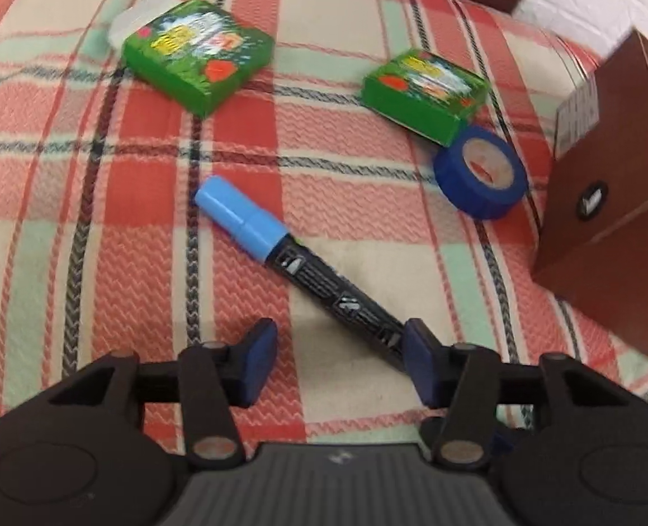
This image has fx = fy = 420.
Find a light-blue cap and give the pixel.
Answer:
<242, 220>
